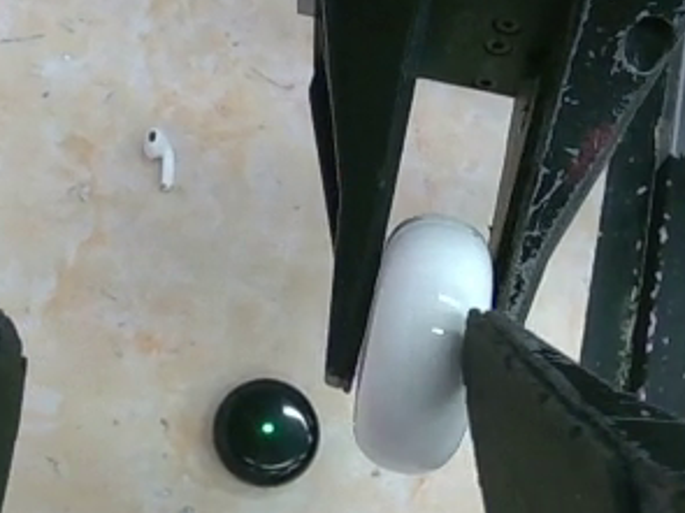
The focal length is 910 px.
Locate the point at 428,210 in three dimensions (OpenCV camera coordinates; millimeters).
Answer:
(44, -25, 486)

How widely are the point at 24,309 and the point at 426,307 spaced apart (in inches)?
12.57

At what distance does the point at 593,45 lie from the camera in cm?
15.4

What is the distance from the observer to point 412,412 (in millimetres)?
166

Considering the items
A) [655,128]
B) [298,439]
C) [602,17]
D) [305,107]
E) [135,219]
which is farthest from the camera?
[655,128]

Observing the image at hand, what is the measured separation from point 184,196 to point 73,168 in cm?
6.1

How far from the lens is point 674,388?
1.540 feet

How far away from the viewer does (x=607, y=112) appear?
15.9 centimetres

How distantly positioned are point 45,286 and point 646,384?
30.2 centimetres

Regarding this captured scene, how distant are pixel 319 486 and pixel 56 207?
7.52 inches

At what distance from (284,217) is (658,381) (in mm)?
203

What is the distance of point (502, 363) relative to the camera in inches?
5.12

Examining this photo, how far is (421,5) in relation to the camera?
16.0 centimetres

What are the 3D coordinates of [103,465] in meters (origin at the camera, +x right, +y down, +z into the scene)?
(-0.111, 0.097, 0.414)

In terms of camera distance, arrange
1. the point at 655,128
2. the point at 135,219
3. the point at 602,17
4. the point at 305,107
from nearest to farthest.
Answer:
the point at 602,17, the point at 135,219, the point at 305,107, the point at 655,128

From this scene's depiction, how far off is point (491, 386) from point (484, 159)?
1.241 ft

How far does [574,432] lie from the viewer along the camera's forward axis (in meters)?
0.102

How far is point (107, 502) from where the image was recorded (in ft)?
1.342

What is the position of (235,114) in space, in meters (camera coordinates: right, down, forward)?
(-0.059, -0.077, 0.490)

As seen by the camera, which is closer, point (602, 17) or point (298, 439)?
point (602, 17)

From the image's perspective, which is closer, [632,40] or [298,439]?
[632,40]

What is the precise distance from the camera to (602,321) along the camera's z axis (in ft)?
1.583

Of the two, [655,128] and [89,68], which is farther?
[655,128]
